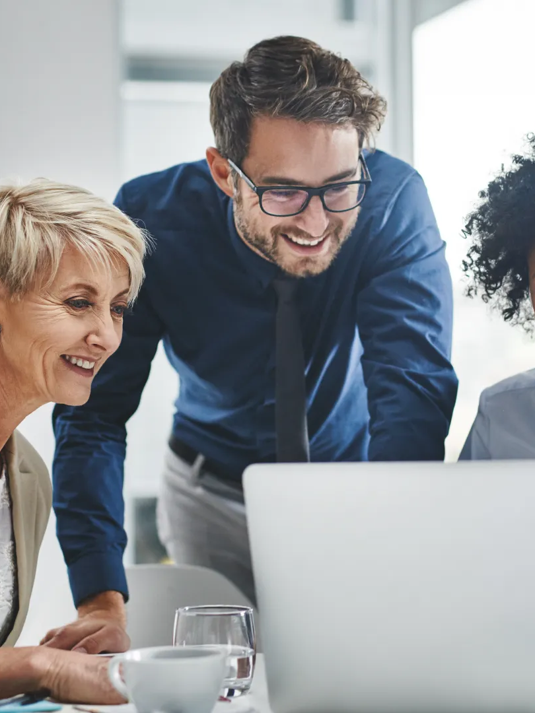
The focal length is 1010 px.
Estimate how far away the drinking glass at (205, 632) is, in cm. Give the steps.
Edges: (226, 605), (226, 697)
Actual size ≈ 11.1 cm
Size in the image = 697 − 605 = 92 px
Distance from the camera = focal length × actual size / size in the image = 1010 × 11.1 / 92 = 121.9 cm
